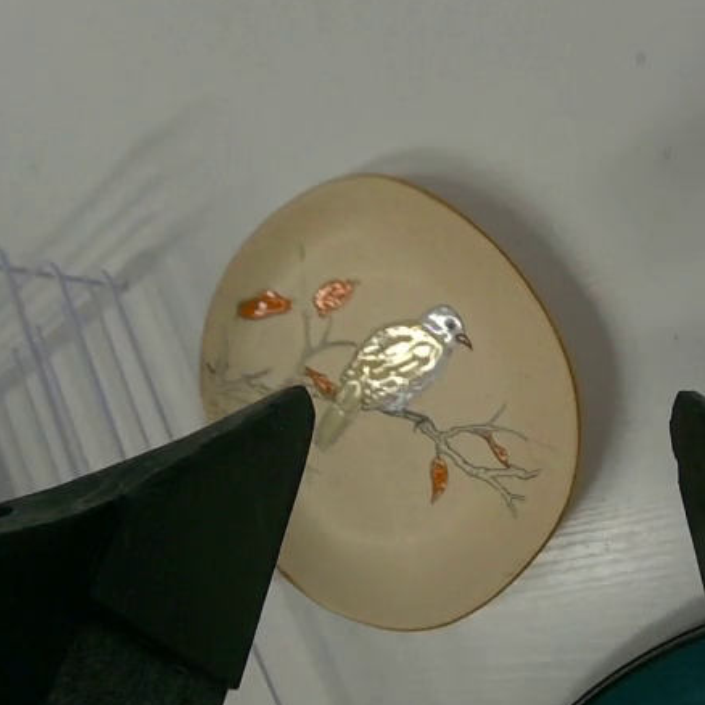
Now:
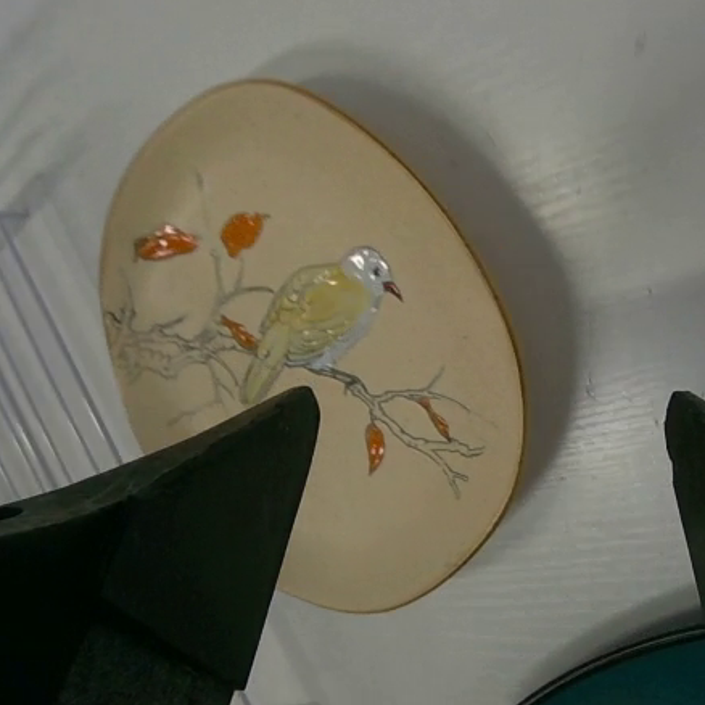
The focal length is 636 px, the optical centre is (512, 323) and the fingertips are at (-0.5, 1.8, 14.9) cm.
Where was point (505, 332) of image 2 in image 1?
[565, 369]
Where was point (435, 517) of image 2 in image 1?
[492, 536]
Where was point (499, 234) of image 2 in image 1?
[555, 294]
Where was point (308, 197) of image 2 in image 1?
[395, 266]
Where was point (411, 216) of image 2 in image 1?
[487, 277]
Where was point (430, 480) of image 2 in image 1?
[488, 503]
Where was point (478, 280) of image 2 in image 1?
[544, 326]
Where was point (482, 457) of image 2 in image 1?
[538, 478]
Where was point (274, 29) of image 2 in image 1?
[376, 138]
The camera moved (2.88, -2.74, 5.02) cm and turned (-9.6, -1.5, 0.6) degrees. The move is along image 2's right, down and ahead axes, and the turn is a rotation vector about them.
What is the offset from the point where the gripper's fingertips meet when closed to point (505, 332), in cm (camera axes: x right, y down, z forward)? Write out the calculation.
Match in image 1: (565, 369)
Lens distortion: small
Without the rotation = (565, 369) rotated by (9.6, 1.5, -0.6) degrees = (582, 262)
Shift in x = 582 - 505 = 77 px
Pixels from centre = 582 - 512 = 70 px
Depth = (focal length * move right - pixels from centre * move ahead) / shift = (636 * 2.88 - 70 * 5.02) / 77 = (1831.68 - 351.4) / 77 = 1480.28 / 77 = 19.2 cm
Right of the camera = (x - centre x) * depth / focal length = (505 - 512) * 19.2 / 636 = -0.2 cm
Down from the camera = (y - centre y) * depth / focal length = (332 - 323) * 19.2 / 636 = 0.3 cm
From the fingertips = (right, down, depth) - fingertips = (-0.2, 0.3, 19.2) - (-0.5, 1.8, 14.9) = (0.3, -1.5, 4.3) cm
Between the fingers? no
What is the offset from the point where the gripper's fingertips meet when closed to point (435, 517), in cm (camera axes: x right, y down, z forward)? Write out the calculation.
Match in image 1: (492, 536)
Lens distortion: small
Without the rotation = (492, 536) rotated by (9.6, 1.5, -0.6) degrees = (511, 423)
Shift in y = 423 - 517 = -94 px
Pixels from centre = 423 - 323 = 100 px
Depth = (focal length * move down - pixels from centre * move ahead) / shift = (636 * (-2.74) - 100 * 5.02) / (-94) = (-1742.64 - 502) / (-94) = -2244.64 / (-94) = 23.9 cm
Right of the camera = (x - centre x) * depth / focal length = (435 - 512) * 23.9 / 636 = -2.9 cm
Down from the camera = (y - centre y) * depth / focal length = (517 - 323) * 23.9 / 636 = 7.3 cm
From the fingertips = (right, down, depth) - fingertips = (-2.9, 7.3, 23.9) - (-0.5, 1.8, 14.9) = (-2.4, 5.5, 9.0) cm
Between the fingers? no
